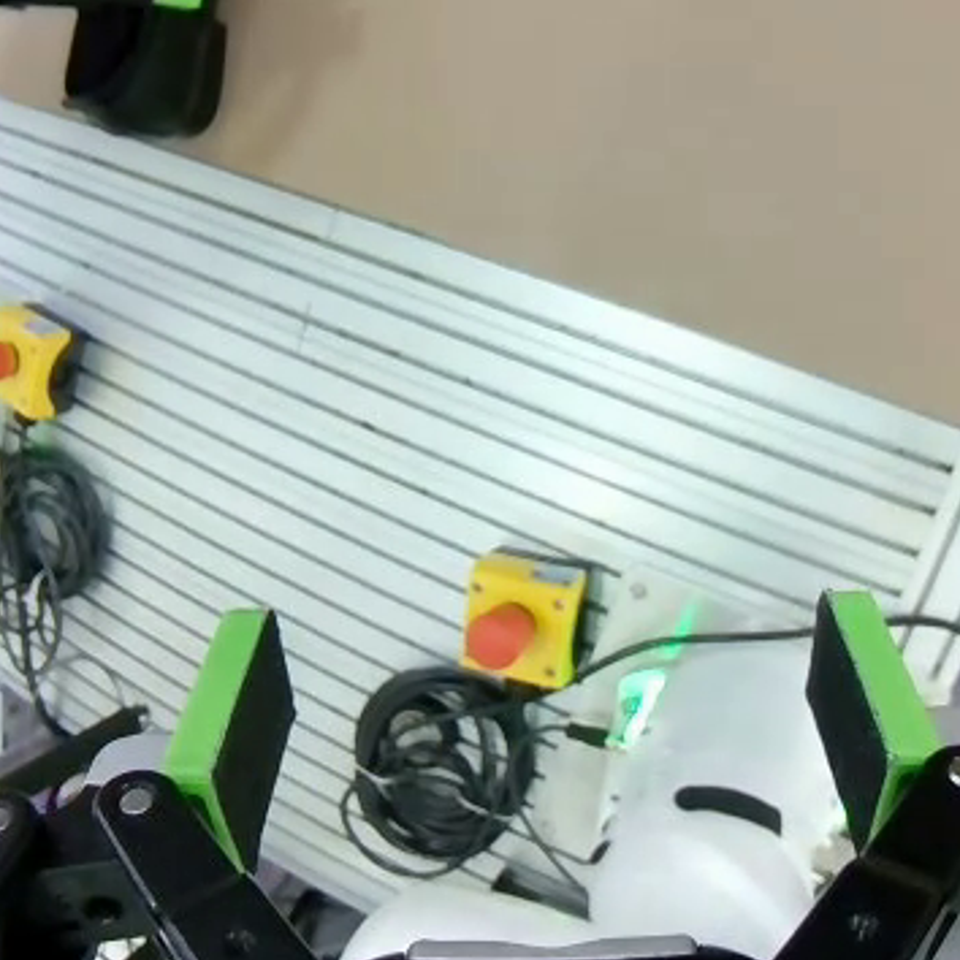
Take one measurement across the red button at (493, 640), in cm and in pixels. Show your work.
Actual size ≈ 4.8 cm
Edges: (473, 661), (525, 609)
Size in the image = sqrt((525 - 473)^2 + (661 - 609)^2) = 74 px
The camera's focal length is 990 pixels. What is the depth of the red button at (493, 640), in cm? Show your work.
Distance = focal length * actual size / size in the image = 990 * 4.8 / 74 = 64.2 cm
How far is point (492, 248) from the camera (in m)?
0.538
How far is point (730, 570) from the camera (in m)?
0.649
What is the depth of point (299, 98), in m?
0.567
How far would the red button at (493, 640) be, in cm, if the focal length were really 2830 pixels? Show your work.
Distance = focal length * actual size / size in the image = 2830 * 4.8 / 74 = 183.6 cm
